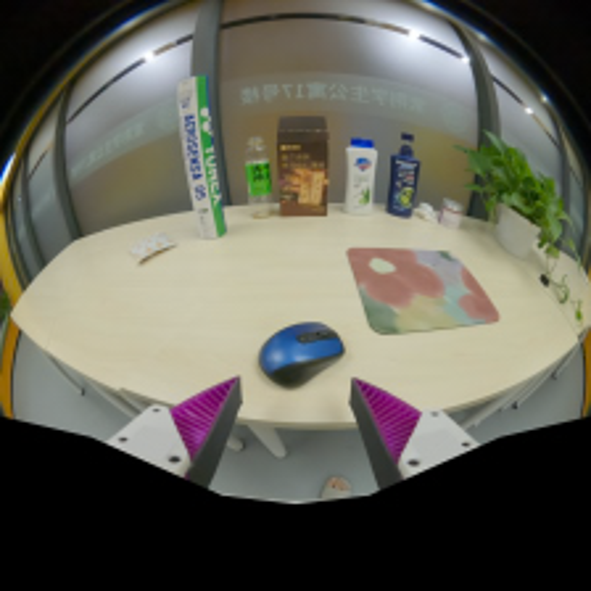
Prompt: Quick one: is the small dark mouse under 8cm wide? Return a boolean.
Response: True

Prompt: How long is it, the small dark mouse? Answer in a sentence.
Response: Physically, the small dark mouse is about 7.9cm in length.

